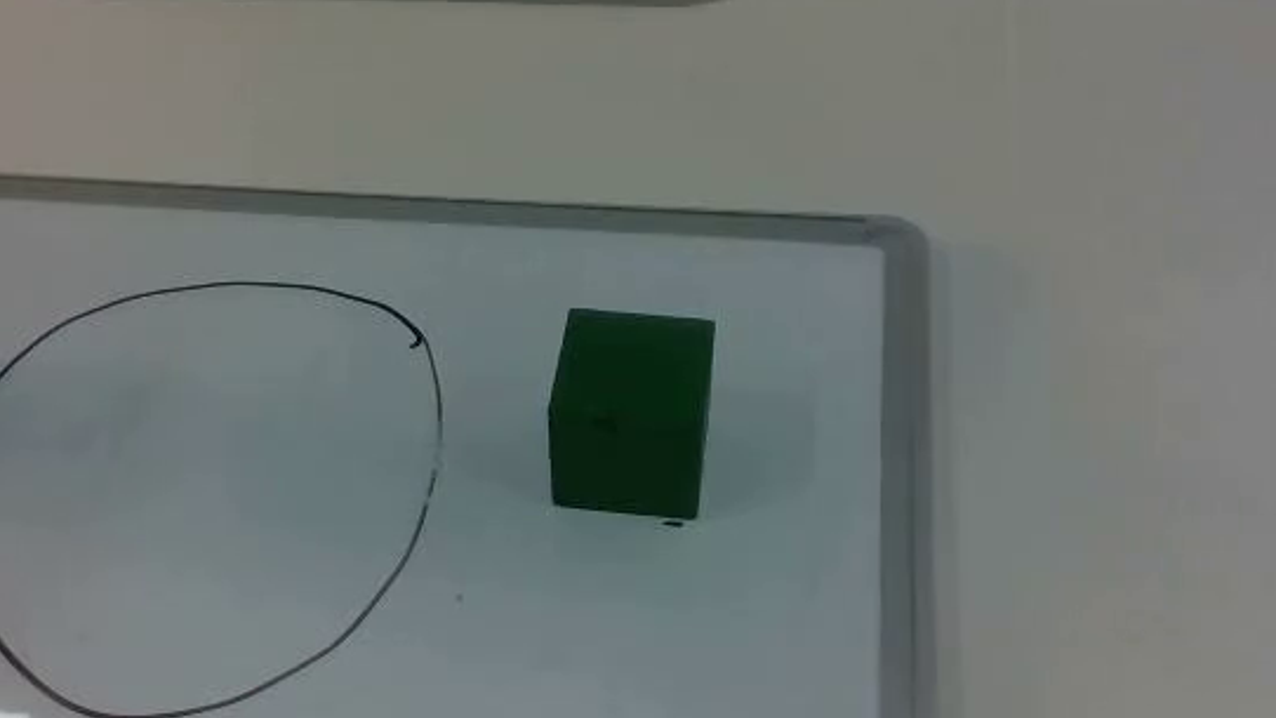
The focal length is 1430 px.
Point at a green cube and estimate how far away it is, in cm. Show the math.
Pixel: (634, 415)
Endpoints: (619, 511), (638, 314)
Size in pixels = sqrt((638 - 619)^2 + (511 - 314)^2) = 198 px
Actual size: about 6.6 cm
Distance = focal length * actual size / size in pixels = 1430 * 6.6 / 198 = 47.7 cm
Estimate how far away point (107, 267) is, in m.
0.600
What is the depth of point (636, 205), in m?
0.606
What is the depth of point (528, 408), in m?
0.527
